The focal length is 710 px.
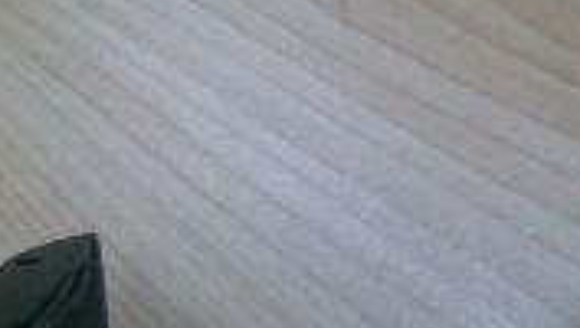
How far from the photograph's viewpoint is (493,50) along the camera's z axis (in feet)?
0.45

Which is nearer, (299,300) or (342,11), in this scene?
(299,300)

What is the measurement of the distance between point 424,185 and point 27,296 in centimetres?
7.0

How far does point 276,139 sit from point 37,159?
0.139 ft

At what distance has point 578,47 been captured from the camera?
137 mm

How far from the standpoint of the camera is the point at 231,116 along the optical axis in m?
0.13

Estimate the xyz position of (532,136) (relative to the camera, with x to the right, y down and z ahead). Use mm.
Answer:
(44, -5, 127)

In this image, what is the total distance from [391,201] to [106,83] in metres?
0.06

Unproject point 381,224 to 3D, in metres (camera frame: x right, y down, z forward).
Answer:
(0.016, 0.010, 0.119)

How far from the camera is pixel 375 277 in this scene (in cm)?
11.4

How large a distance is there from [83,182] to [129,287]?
0.072ft

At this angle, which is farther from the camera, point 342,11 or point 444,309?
point 342,11

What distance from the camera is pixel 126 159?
0.13m

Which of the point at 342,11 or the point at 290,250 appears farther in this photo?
the point at 342,11

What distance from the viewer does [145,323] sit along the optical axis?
0.11 m

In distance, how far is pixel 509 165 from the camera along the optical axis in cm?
12.4

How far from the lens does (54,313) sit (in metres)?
0.07

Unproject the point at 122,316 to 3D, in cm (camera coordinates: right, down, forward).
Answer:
(-2.6, 2.4, 11.2)

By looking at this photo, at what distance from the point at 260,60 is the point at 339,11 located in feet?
0.06

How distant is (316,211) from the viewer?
0.12 m

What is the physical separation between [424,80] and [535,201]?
31 millimetres
